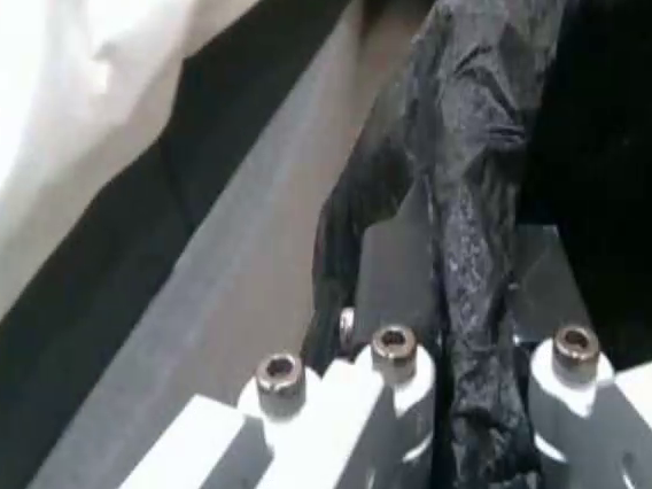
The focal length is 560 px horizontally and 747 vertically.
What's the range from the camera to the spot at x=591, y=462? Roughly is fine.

8 cm

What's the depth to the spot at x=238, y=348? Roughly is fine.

50 cm

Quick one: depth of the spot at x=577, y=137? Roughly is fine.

17 cm

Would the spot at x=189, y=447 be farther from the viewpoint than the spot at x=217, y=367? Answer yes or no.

no

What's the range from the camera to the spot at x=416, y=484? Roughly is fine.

9 cm

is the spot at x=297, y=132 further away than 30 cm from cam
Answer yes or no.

yes

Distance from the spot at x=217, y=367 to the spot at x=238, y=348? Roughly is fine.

3 cm

